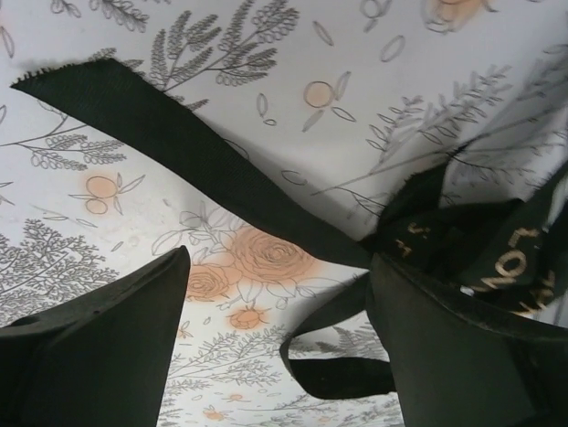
Depth to the ribbon located at 172,148, please.
5.0 in
How far from the camera would you say the spot at 22,200 is?
5.6 in
does the spot at 150,383 exceed 9.7 in in distance from the camera
True or false?
False
If I'm looking through this camera, how far away is the spot at 337,65?
4.3 in
If I'm looking through this camera, how far away is the spot at 123,215?
5.8 in
Looking at this photo, what's the depth of the spot at 188,66?
4.3 in
Along the camera's depth axis, how much farther is the spot at 236,355 than the spot at 370,77?
4.6 in
